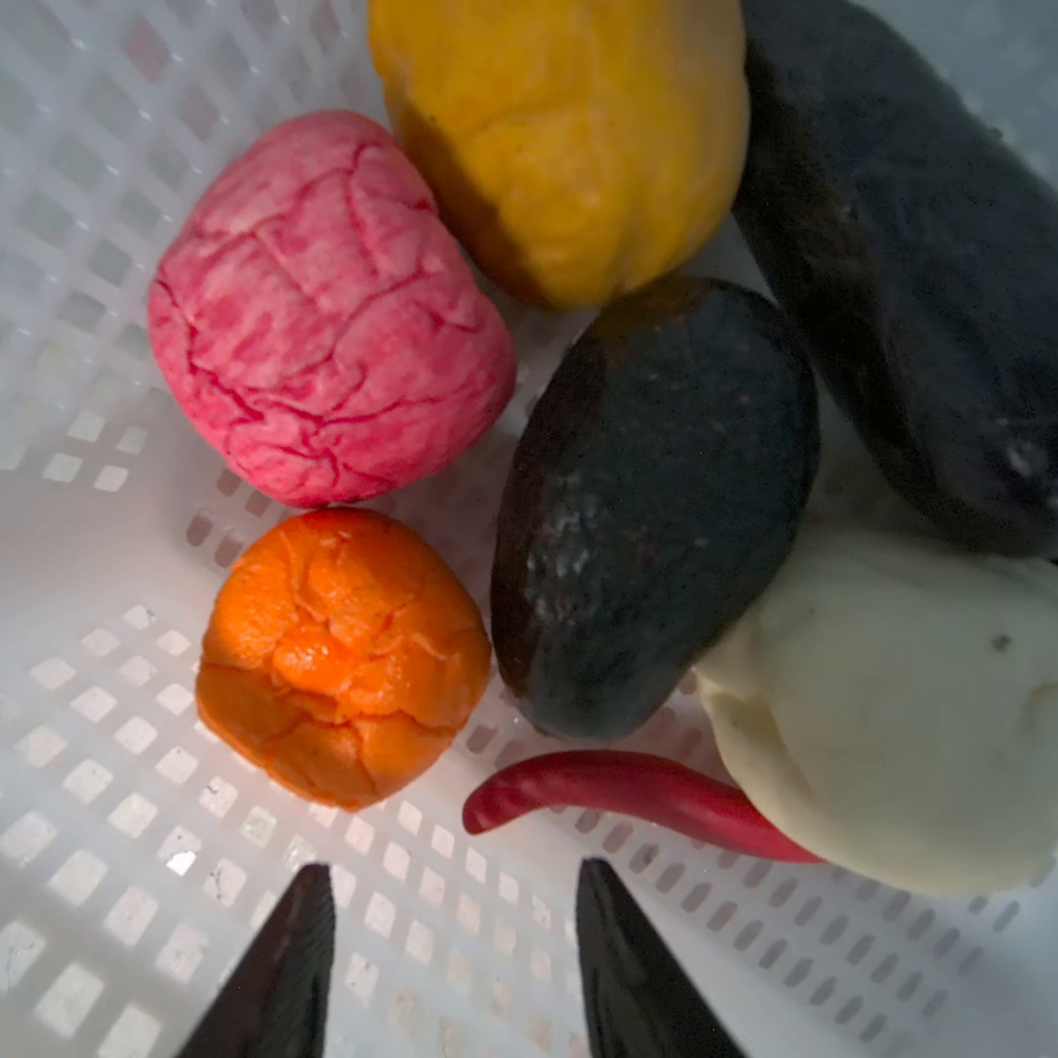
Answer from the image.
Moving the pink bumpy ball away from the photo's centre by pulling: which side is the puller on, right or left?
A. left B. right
A
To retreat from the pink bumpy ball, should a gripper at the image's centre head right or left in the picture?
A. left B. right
B
